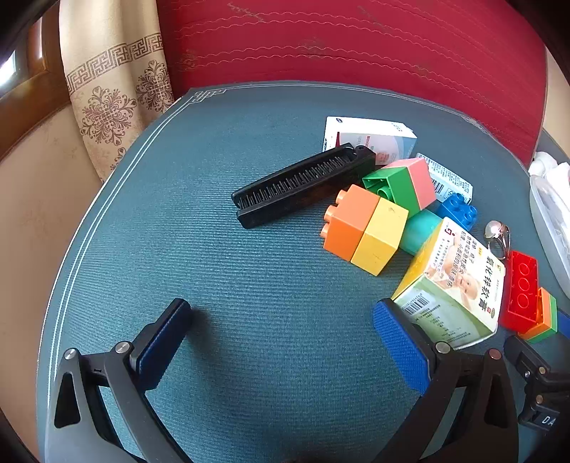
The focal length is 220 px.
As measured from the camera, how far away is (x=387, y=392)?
8.1 centimetres

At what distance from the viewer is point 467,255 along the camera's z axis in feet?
0.256

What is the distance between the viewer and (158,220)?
15.1 cm

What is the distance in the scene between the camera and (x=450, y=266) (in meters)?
0.076

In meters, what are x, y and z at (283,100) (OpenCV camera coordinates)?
(0.004, -0.217, 0.296)

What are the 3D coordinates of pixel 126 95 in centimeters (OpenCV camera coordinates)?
(-30.4, -28.1, 27.9)

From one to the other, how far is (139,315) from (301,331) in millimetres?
96

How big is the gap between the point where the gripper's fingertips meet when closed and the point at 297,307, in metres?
0.021

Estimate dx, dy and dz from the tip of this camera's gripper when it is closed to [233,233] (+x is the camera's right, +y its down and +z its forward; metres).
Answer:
(-0.031, -0.038, 0.011)

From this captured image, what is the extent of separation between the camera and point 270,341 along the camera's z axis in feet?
0.331

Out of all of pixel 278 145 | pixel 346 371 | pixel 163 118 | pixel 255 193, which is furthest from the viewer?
pixel 163 118

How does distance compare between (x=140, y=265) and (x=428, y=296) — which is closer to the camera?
(x=428, y=296)

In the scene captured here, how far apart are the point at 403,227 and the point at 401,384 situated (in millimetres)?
85

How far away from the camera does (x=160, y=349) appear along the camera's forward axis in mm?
71

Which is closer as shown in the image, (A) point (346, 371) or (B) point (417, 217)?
(A) point (346, 371)

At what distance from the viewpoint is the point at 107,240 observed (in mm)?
142

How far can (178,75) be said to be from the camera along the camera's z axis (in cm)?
39.9

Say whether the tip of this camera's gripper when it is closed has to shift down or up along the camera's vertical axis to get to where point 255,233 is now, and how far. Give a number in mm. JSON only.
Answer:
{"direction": "up", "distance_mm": 38}

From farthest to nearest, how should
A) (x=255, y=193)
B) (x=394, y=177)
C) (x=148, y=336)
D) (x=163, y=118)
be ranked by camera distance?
(x=163, y=118), (x=255, y=193), (x=394, y=177), (x=148, y=336)

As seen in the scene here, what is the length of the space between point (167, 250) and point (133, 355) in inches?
3.43

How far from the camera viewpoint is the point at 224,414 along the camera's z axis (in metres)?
0.077

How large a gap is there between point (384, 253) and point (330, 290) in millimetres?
36

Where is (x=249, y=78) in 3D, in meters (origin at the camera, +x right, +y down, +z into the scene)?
(-0.077, -0.391, 0.429)

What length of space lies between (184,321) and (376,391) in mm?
104

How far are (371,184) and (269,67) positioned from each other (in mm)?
471

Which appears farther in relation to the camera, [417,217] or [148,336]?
[417,217]

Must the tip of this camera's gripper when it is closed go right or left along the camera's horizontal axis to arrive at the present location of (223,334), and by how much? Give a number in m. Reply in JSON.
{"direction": "left", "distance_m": 0.030}
